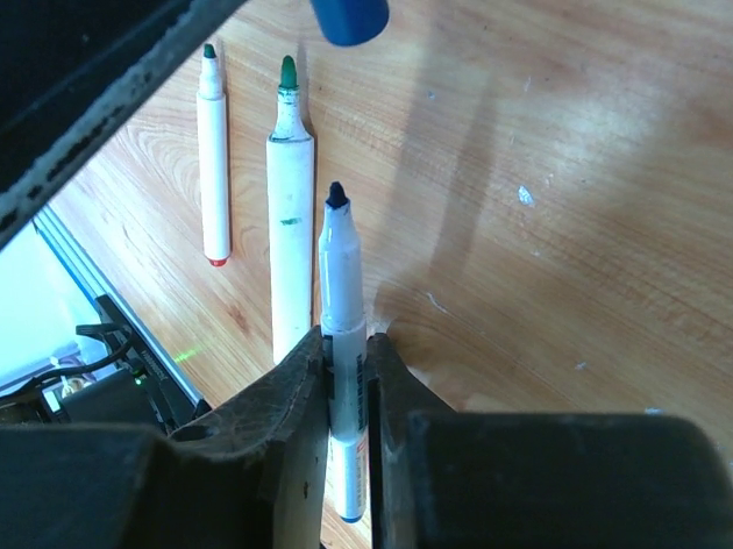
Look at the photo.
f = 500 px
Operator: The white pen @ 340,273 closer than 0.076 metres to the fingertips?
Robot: yes
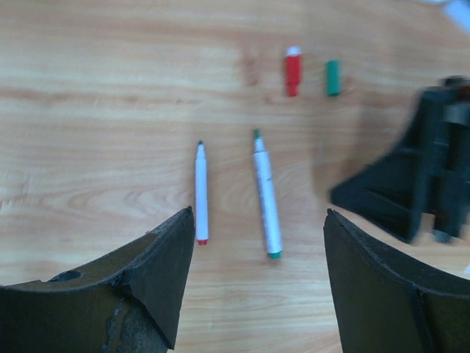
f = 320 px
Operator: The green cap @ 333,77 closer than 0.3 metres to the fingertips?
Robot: yes
